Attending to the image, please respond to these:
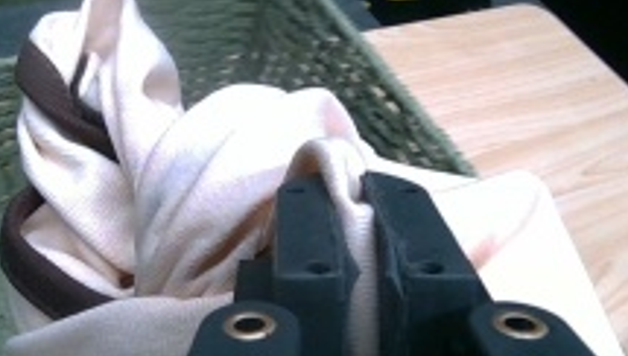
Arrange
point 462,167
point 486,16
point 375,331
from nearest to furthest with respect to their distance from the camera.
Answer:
point 375,331
point 462,167
point 486,16

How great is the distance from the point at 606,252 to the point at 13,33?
3.960ft

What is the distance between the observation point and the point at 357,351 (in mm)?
89

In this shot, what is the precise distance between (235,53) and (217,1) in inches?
1.63

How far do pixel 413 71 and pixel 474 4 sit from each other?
45.82 inches

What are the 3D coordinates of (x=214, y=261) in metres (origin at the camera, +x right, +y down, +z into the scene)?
(-0.020, 0.017, 0.128)

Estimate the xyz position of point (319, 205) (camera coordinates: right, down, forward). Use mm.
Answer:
(1, 4, 101)

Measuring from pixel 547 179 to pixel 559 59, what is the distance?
14.6 centimetres

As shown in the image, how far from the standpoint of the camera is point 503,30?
21.41 inches

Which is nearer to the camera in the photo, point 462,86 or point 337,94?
point 337,94

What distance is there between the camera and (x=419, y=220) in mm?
95

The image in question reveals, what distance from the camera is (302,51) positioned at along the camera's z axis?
0.31 meters

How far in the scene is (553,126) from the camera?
478 millimetres

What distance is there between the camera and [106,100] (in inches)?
6.52

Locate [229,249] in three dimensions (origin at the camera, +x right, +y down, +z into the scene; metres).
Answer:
(-0.017, 0.014, 0.127)

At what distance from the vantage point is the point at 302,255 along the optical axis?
8.5 cm

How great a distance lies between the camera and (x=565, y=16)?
5.401 feet

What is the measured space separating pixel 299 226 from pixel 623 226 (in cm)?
40.0

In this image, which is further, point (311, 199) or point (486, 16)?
point (486, 16)

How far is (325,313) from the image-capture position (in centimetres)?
7.9

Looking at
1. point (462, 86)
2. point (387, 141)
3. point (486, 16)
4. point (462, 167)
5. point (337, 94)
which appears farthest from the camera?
point (486, 16)

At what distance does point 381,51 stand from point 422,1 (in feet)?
4.41

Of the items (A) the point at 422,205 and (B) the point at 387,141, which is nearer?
(A) the point at 422,205
